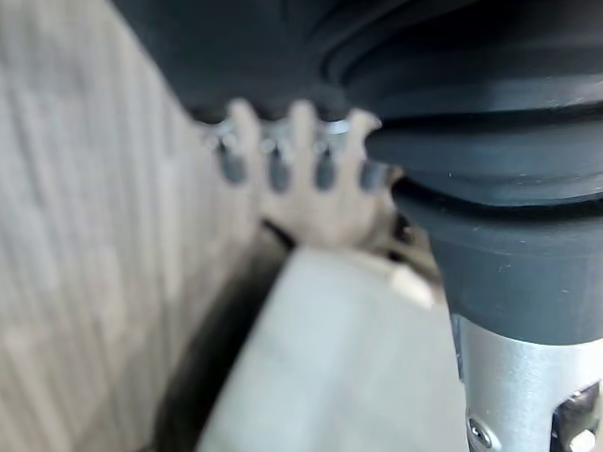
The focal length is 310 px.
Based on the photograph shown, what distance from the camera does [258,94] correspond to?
10.3 centimetres

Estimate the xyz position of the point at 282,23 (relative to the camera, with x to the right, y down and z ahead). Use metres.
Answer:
(-0.004, -0.045, 0.071)

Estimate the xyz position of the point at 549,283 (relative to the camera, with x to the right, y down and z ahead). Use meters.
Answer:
(0.054, 0.012, 0.065)

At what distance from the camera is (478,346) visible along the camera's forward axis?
0.09 meters

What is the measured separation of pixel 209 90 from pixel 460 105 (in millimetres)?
77

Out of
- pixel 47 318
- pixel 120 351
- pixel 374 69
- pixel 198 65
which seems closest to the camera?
pixel 374 69

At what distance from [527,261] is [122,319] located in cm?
55.5

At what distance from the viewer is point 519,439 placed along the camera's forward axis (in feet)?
0.32

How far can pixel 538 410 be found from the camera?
0.289ft

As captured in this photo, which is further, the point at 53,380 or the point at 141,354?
the point at 141,354

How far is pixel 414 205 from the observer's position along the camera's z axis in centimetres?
7.8

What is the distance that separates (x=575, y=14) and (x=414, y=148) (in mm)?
30

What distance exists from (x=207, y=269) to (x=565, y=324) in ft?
1.92

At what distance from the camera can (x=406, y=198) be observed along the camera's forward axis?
0.266ft

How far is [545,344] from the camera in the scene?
0.244 feet

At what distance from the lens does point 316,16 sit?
0.07 m

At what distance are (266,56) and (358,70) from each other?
0.088ft

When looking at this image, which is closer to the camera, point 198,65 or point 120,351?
point 198,65

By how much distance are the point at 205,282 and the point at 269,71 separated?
568 millimetres

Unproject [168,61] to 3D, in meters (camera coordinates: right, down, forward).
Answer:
(-0.037, -0.046, 0.091)

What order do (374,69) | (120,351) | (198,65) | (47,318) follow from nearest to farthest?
(374,69)
(198,65)
(47,318)
(120,351)

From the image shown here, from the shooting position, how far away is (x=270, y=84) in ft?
0.32

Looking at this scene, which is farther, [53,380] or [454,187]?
[53,380]
